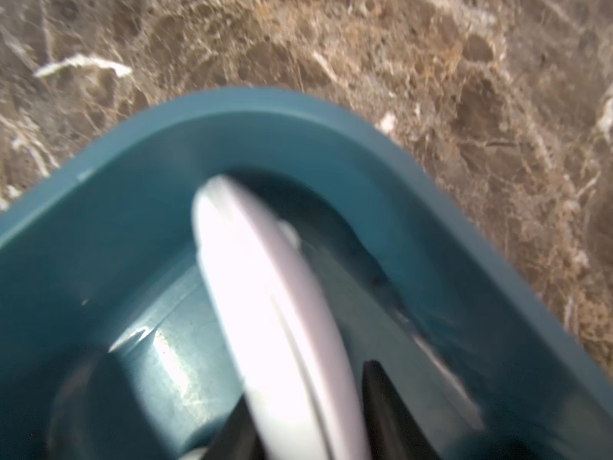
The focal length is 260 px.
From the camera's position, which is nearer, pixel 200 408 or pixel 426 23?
pixel 200 408

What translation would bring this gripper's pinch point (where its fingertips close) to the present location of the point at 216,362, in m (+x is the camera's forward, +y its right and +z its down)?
(0.016, -0.042, 0.002)

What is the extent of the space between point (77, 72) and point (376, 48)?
0.144 meters

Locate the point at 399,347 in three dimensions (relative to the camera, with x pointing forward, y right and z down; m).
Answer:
(0.116, 0.043, 0.050)

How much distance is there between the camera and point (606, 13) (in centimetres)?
14.0

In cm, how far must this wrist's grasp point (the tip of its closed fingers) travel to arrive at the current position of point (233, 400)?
4.2

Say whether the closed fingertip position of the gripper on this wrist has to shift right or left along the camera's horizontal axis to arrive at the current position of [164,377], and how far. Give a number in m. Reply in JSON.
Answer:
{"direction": "left", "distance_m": 0.064}

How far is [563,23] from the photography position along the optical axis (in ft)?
0.452

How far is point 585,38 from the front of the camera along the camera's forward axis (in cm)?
13.7

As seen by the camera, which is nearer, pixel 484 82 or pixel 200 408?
pixel 200 408

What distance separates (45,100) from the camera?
12.3 centimetres

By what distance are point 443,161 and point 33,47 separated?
20.2 centimetres

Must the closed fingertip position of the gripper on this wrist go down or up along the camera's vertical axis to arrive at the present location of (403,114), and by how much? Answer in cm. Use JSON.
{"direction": "up", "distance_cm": 10.6}

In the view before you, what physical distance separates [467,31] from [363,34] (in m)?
0.057

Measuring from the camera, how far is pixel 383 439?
62 millimetres

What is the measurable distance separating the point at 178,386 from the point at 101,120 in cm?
11.7

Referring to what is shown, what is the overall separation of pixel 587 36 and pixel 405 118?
117 mm

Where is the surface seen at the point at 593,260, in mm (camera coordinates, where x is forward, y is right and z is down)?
(126, 147, 14)

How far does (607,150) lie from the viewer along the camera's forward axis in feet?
0.433

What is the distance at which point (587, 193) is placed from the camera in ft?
0.424

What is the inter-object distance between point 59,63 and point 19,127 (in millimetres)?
33

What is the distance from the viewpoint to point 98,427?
0.355 ft

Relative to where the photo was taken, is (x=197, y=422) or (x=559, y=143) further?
(x=559, y=143)

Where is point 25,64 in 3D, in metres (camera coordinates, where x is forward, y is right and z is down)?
(0.124, -0.129, -0.071)

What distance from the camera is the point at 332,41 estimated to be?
5.16 inches
